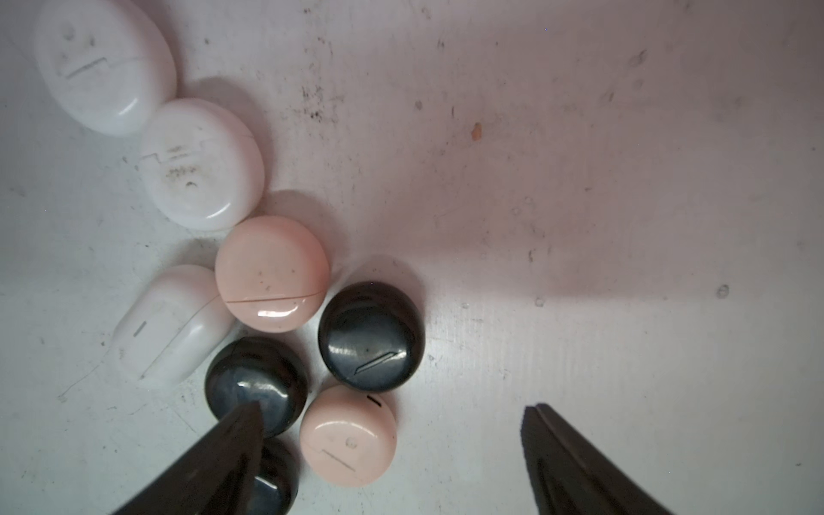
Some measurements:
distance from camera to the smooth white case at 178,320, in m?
~0.127 m
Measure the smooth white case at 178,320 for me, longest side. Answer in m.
~0.060 m
